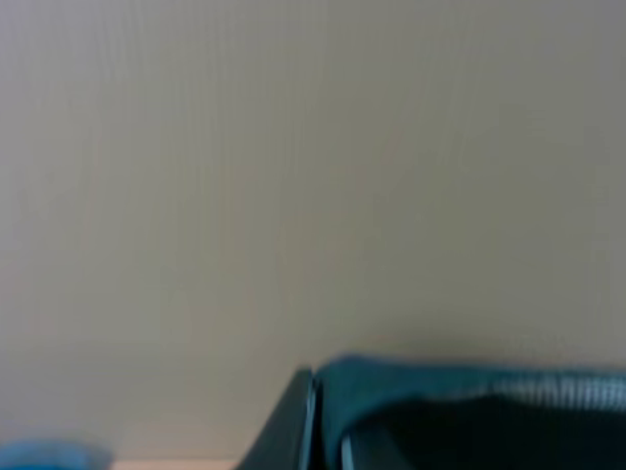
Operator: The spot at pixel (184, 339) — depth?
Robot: approx. 42 cm
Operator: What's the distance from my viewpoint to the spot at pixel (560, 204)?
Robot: approx. 35 cm
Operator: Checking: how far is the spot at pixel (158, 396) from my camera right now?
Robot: approx. 46 cm
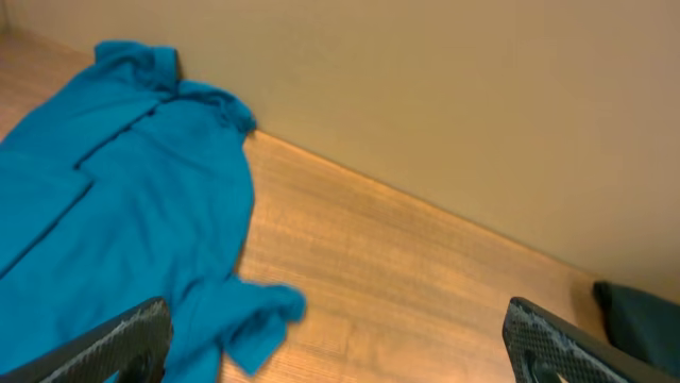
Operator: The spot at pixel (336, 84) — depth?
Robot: approx. 53 cm
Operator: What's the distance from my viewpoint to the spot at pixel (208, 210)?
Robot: approx. 45 cm
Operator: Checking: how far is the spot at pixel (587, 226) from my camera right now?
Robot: approx. 63 cm
